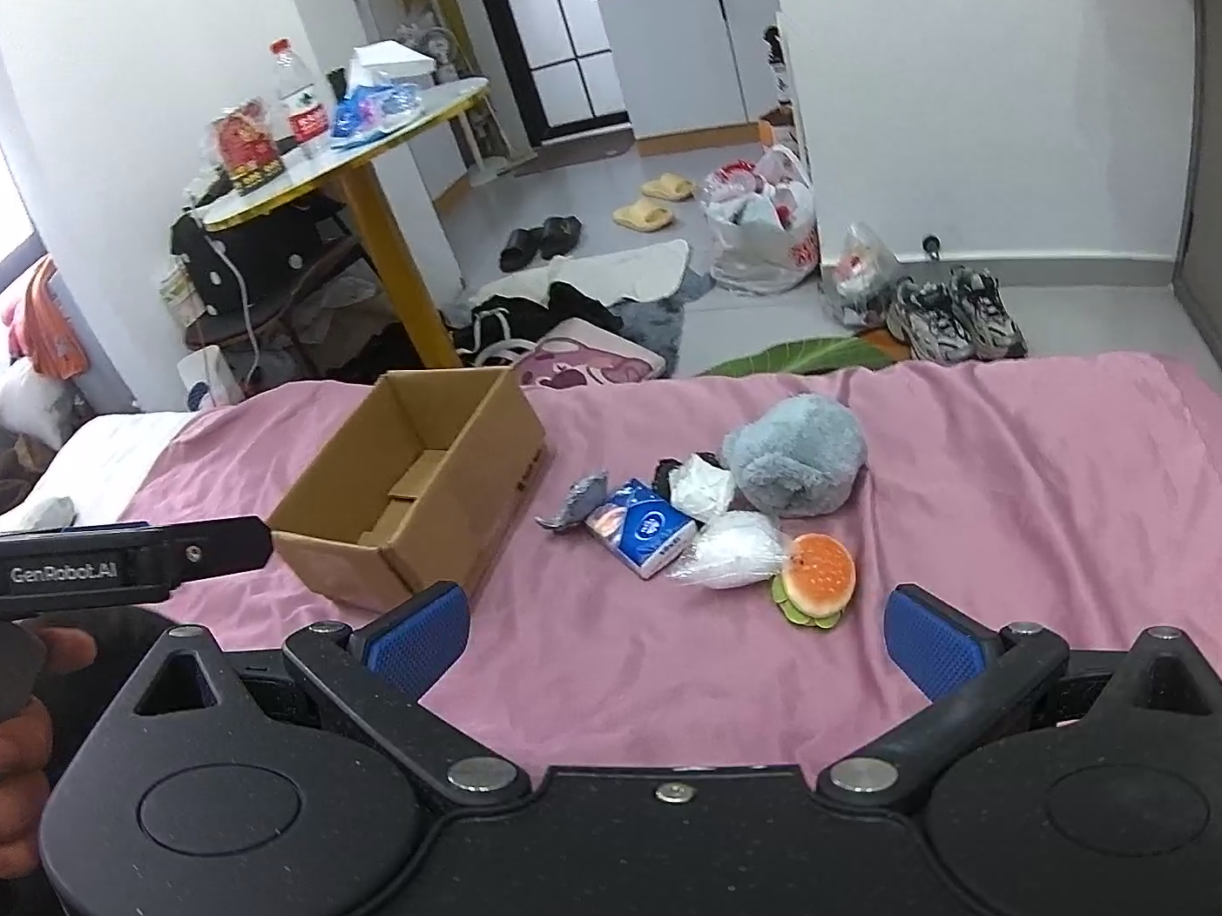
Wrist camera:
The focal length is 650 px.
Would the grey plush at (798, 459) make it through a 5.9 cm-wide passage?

No.

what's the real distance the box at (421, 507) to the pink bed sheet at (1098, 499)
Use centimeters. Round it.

45

